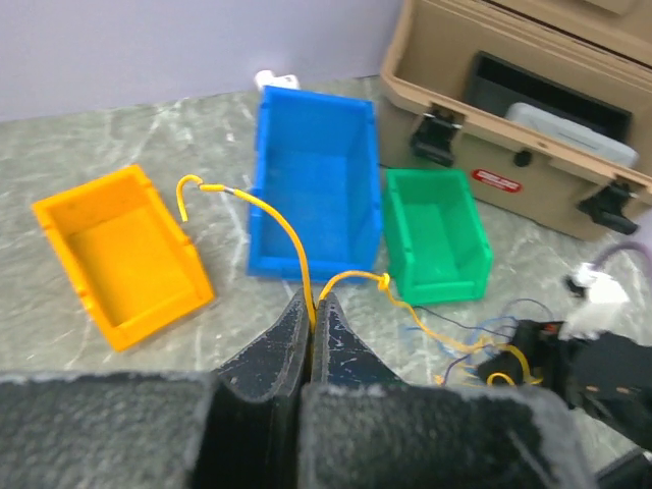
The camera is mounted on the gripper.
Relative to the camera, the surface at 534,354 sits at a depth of 44 cm.
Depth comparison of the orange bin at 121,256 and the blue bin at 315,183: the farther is the blue bin.
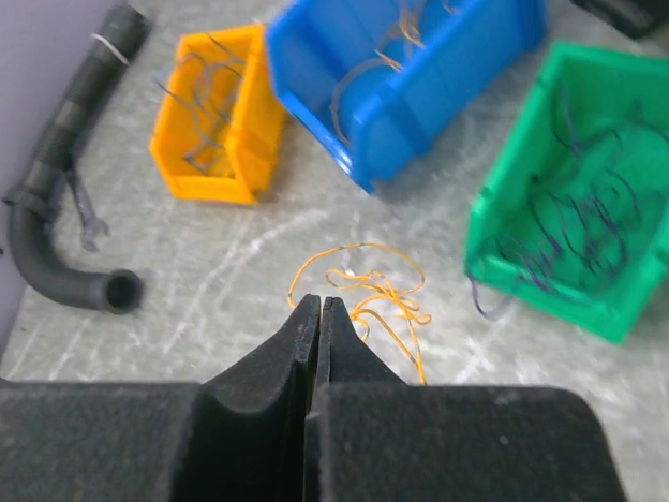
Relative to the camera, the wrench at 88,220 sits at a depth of 65 cm.
